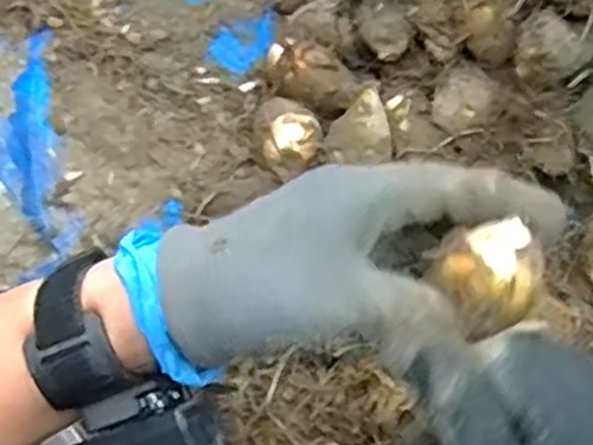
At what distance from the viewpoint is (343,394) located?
0.474 meters

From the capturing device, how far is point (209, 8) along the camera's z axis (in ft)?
1.970

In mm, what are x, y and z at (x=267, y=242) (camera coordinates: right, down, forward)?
(-11, 7, 305)

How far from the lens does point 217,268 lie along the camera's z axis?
30.8cm

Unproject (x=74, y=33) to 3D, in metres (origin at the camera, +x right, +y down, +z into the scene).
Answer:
(-0.158, -0.134, 0.592)

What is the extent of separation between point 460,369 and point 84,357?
148mm

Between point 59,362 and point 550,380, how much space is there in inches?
7.24

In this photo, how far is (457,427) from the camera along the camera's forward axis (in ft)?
0.854

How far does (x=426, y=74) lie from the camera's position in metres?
0.534

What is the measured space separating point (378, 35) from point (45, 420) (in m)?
0.309

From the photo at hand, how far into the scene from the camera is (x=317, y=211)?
0.305 meters

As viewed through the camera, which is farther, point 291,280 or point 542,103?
point 542,103

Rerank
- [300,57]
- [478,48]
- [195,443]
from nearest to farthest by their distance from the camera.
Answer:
[195,443] < [478,48] < [300,57]

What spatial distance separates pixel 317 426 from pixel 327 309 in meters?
0.189

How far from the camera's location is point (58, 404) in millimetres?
336

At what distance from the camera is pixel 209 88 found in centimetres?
56.7

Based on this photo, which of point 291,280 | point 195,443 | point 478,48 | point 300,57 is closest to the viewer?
point 291,280

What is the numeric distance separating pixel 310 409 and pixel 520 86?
0.236 meters

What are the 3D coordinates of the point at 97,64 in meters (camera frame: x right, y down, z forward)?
(-0.140, -0.111, 0.585)

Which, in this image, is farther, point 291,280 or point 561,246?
point 561,246

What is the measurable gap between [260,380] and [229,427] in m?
0.033

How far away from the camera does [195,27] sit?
0.594m

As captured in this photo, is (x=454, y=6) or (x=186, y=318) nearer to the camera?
(x=186, y=318)
